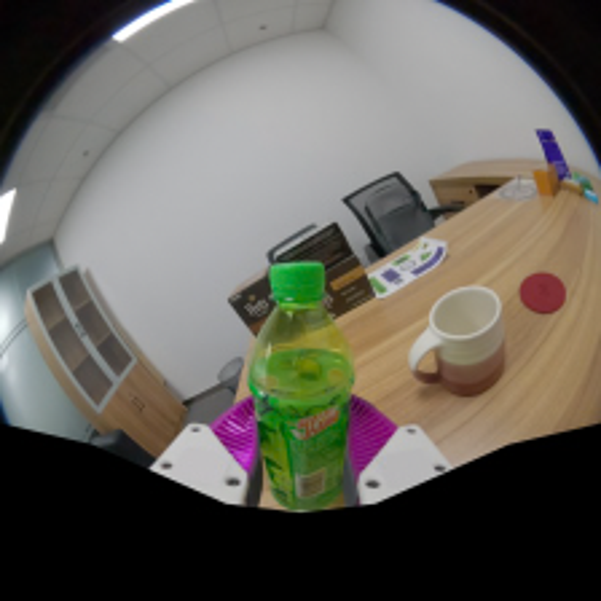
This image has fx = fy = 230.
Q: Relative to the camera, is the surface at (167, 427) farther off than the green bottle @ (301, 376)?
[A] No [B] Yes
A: B
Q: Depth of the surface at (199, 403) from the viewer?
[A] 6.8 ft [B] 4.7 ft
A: A
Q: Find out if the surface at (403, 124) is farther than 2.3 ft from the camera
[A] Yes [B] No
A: A
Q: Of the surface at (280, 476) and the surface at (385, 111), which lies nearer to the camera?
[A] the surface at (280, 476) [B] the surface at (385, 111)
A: A
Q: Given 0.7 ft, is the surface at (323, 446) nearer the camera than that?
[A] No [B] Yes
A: B
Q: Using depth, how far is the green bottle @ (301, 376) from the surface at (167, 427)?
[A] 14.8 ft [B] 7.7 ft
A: B
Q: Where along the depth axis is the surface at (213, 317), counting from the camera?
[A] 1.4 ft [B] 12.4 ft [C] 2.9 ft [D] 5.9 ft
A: D
